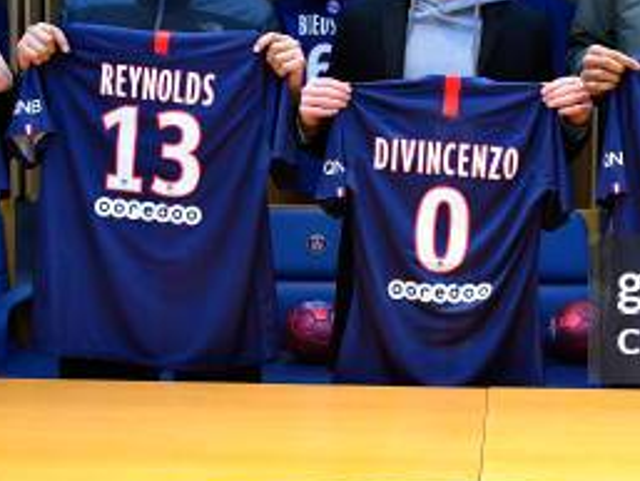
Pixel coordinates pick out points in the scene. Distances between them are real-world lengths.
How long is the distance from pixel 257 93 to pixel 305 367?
2.03 meters

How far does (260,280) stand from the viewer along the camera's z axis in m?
3.44

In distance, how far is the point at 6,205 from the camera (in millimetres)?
6129

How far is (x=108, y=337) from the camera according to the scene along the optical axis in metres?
3.47

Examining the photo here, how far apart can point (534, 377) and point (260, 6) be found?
45.3 inches

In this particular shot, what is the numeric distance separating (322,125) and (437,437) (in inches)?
38.8

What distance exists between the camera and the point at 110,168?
345 cm

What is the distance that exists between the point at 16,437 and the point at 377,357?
961mm

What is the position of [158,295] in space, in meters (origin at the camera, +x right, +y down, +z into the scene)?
(-0.38, 0.13, 3.45)

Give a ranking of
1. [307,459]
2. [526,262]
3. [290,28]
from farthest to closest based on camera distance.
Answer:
[290,28], [526,262], [307,459]

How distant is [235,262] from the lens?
135 inches

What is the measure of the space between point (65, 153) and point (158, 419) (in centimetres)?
87

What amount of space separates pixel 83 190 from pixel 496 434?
4.17 feet

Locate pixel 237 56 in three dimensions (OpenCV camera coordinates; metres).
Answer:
(-0.20, -0.44, 3.40)

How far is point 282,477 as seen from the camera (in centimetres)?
242

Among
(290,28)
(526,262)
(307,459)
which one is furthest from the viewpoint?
(290,28)

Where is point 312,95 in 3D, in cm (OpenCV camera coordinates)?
(-2, -34, 330)

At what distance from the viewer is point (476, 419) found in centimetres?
283

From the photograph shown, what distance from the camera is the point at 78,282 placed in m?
3.46

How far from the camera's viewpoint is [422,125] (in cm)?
332

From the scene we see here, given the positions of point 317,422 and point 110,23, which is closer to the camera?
point 317,422

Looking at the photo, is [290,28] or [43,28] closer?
[43,28]

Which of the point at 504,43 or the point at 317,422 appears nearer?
the point at 317,422
